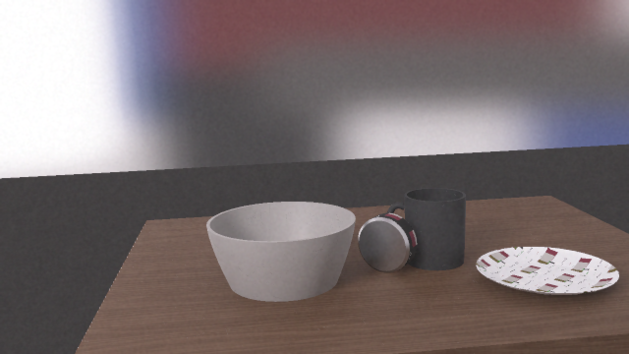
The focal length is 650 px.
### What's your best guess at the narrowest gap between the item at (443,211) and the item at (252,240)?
2.9 in.

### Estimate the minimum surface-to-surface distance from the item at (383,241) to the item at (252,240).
0.8 in.

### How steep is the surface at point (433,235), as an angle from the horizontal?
89 degrees.

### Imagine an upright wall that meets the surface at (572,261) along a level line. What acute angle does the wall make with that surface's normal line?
22 degrees.

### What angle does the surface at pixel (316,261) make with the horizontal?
74 degrees.

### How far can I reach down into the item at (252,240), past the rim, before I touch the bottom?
3.5 in.

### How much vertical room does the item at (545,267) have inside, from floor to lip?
0.6 in.

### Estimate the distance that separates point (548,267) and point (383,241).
9.7 in.

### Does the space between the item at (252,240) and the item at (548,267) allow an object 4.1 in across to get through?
Yes.

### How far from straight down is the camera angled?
78 degrees.

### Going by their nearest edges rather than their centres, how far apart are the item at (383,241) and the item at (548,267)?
3.4 in.

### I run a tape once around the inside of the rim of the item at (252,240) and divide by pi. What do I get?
8.0 in.

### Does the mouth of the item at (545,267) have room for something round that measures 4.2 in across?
Yes.

